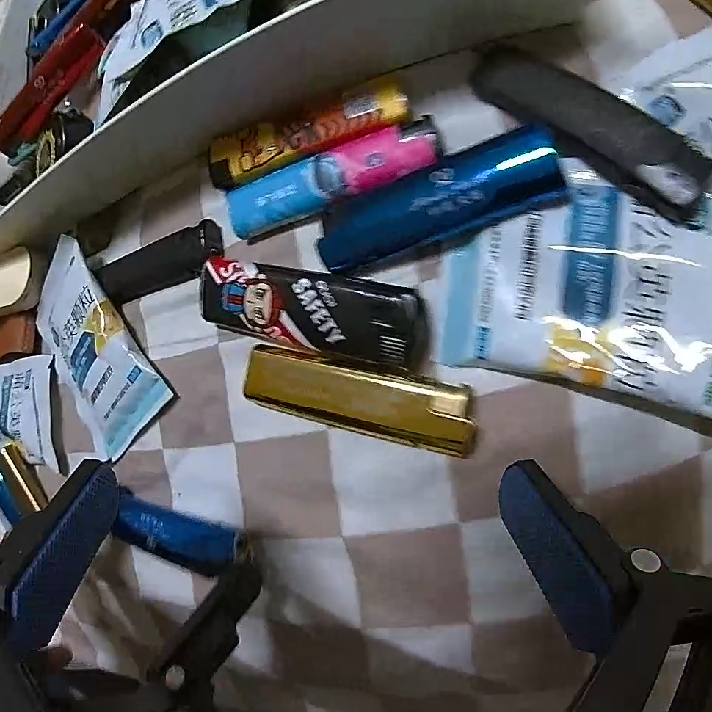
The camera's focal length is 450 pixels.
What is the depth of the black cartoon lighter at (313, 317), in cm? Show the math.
Physical size ≈ 2.6 cm
Opposite edges: (307, 353), (322, 272)
Size in pixels = sqrt((322 - 307)^2 + (353 - 272)^2) = 82 px
Depth = focal length * physical size / size in pixels = 450 * 2.6 / 82 = 14.3 cm
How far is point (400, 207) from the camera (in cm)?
12.9
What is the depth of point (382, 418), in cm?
12.7
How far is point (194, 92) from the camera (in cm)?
12.9
